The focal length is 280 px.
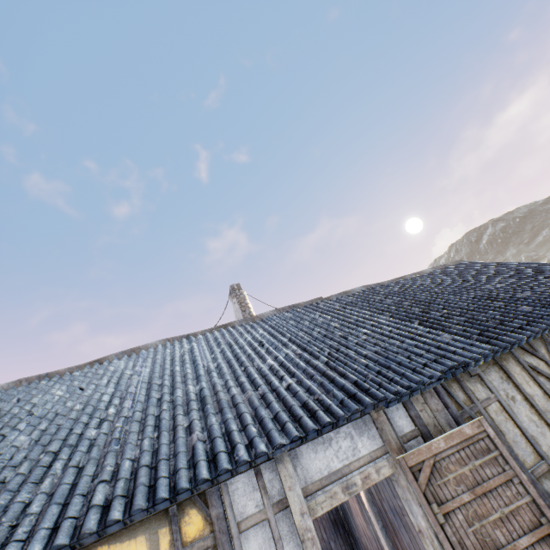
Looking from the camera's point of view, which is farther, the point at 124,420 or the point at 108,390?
the point at 108,390

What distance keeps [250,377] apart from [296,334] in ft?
5.59

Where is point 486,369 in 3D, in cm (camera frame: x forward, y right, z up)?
(433, 333, -148)

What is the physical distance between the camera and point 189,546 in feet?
8.71

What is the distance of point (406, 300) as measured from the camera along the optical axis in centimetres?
662

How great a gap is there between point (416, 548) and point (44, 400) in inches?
264

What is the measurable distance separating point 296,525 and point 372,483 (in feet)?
3.25

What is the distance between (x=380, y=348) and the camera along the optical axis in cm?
439

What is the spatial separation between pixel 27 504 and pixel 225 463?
192 cm

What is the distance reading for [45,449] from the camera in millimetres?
3424

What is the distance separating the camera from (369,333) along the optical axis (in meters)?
4.98

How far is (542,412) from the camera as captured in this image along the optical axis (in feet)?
13.1

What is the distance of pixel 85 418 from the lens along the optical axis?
154 inches

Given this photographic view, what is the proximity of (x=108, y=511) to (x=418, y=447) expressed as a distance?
3325mm

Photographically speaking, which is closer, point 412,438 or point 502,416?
point 412,438

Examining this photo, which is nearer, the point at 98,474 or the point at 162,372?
the point at 98,474

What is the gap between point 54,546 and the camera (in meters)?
2.10

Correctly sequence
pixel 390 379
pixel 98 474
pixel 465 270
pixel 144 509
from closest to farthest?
pixel 144 509 < pixel 98 474 < pixel 390 379 < pixel 465 270

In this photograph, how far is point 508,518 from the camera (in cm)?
294

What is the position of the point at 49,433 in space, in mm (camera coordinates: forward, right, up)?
(3678, -3017, -2120)

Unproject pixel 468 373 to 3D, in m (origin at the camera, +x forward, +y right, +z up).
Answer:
(4.21, 2.97, -1.51)

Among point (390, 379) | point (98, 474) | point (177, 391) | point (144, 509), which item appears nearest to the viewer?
point (144, 509)

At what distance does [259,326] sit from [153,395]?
3.10 meters
